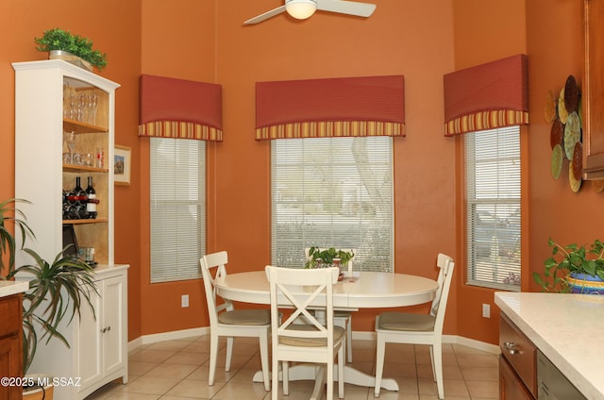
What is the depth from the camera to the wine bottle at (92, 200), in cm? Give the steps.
Edges: (91, 176), (92, 218)
Real size across the view ≈ 29.5 cm
Apparent size = √((92 - 91)² + (218 - 176)²) = 42 px
Focal length ≈ 480 px
Distance from the camera = focal length × real size / apparent size = 480 × 29.5 / 42 = 337.1 cm
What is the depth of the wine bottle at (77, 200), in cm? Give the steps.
Edges: (76, 176), (80, 219)
Real size across the view ≈ 29.1 cm
Apparent size = √((80 - 76)² + (219 - 176)²) = 43 px
Distance from the camera = focal length × real size / apparent size = 480 × 29.1 / 43 = 324.8 cm
